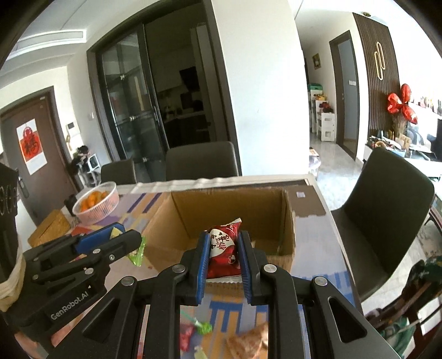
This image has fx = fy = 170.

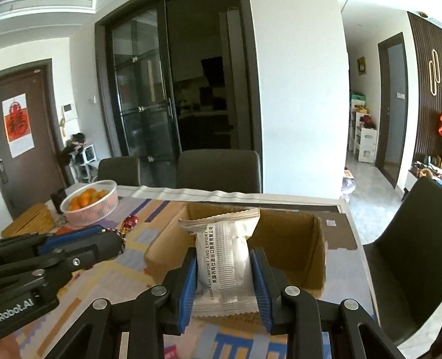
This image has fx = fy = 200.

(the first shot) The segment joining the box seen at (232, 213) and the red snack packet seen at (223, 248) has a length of 23.5 cm.
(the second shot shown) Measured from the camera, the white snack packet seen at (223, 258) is 9.7 cm away.
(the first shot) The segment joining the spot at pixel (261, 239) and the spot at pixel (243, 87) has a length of 115.0 cm.
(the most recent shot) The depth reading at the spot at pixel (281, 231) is 31.5 cm.
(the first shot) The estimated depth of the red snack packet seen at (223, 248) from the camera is 10.6 cm.
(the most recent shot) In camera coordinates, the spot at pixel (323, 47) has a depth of 95.0 cm.
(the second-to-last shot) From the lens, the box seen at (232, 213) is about 34.0 cm away.
